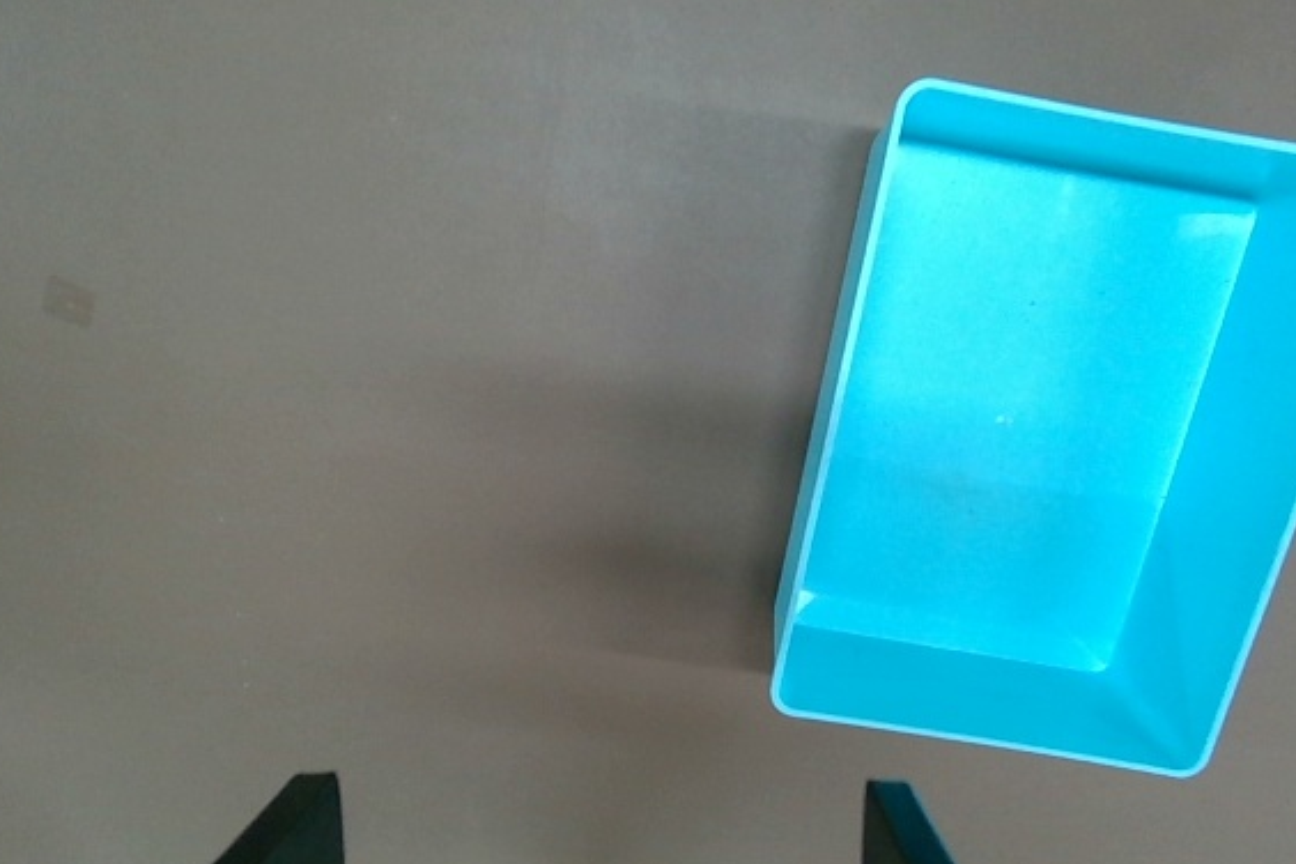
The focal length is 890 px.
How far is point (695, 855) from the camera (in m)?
0.614
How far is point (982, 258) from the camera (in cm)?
50.9
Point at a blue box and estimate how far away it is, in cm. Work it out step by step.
Location: (1287, 451)
Opposite edges: (1023, 750), (1149, 119)
Span in the image = sqrt((1149 - 1023)**2 + (750 - 119)**2) = 643 px
Physical span ~ 32.4 cm
Depth = focal length * physical span / span in the image = 890 * 32.4 / 643 = 44.8 cm
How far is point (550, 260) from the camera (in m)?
0.513
